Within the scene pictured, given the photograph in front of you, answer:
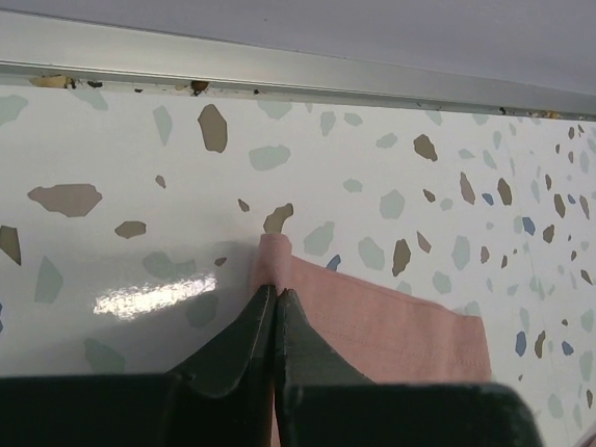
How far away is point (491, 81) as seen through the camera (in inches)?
11.73

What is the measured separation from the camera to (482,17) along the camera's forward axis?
0.840ft

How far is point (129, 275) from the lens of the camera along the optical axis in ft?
0.467

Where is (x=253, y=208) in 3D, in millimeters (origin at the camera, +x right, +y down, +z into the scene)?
(-19, -6, 171)

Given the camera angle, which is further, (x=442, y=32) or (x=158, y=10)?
(x=442, y=32)

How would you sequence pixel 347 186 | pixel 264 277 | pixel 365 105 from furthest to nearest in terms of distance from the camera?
pixel 365 105 > pixel 347 186 > pixel 264 277

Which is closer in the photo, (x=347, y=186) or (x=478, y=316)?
(x=347, y=186)

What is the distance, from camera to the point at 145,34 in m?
0.172

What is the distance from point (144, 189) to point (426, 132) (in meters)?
0.164

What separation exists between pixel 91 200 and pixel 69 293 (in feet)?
0.106

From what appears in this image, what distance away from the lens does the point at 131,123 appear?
0.151 meters

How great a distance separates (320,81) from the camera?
0.215 metres

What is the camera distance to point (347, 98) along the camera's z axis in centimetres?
22.6

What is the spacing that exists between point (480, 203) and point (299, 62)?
141 mm

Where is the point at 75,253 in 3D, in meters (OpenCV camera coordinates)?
(-0.074, 0.010, 0.135)

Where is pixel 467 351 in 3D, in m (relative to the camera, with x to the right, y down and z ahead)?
(0.093, 0.071, 0.220)

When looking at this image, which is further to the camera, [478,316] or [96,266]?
[478,316]

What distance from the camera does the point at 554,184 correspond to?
30.7cm

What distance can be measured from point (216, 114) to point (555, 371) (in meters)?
0.273

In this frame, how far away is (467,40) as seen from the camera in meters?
0.262

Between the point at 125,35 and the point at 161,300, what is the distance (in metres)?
0.110

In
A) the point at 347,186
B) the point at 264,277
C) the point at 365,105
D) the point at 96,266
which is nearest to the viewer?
the point at 96,266

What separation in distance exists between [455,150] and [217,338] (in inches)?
8.11
